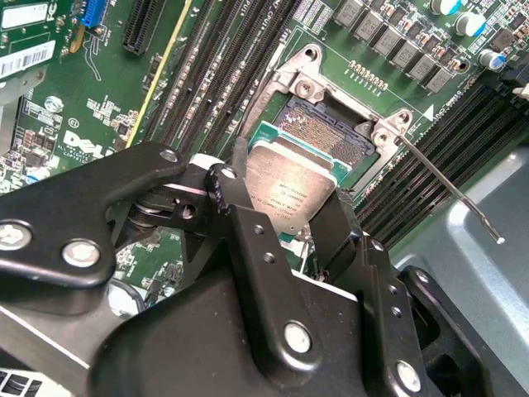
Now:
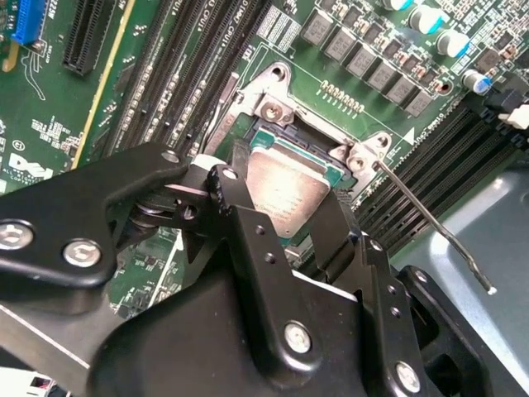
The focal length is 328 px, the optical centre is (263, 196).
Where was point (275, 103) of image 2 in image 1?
[308, 81]
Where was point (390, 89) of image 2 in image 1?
[413, 67]
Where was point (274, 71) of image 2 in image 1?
[306, 52]
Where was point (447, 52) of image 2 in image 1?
[465, 32]
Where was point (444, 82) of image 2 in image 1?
[461, 61]
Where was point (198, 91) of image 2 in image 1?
[238, 71]
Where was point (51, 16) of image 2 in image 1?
[113, 3]
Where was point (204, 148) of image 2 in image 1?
[242, 125]
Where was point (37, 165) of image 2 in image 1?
[88, 142]
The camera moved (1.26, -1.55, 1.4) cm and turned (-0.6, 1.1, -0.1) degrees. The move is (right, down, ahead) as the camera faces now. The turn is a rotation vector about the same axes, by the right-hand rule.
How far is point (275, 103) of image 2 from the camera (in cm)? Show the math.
In image 1: (308, 81)
Lens distortion: small
With the camera's turn undone = (308, 81) rotated by (0.6, -1.1, 0.1) degrees = (302, 77)
Shift in x = 302 - 275 = 27 px
Pixels from centre = 302 - 263 = 39 px
Depth = (focal length · move right - pixels from centre · move ahead) / shift = (328 · 1.26 - 39 · 1.4) / 27 = (413.28 - 54.6) / 27 = 358.68 / 27 = 13.3 cm
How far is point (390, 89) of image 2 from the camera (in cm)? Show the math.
In image 1: (413, 67)
Lens distortion: small
With the camera's turn undone = (413, 67) rotated by (0.6, -1.1, 0.1) degrees = (406, 64)
Shift in y = 64 - 89 = -25 px
Pixels from centre = 64 - 196 = -132 px
Depth = (focal length · move down - pixels from centre · move ahead) / shift = (328 · (-1.55) - (-132) · 1.4) / (-25) = (-508.4 - (-184.8)) / (-25) = -323.6 / (-25) = 12.9 cm
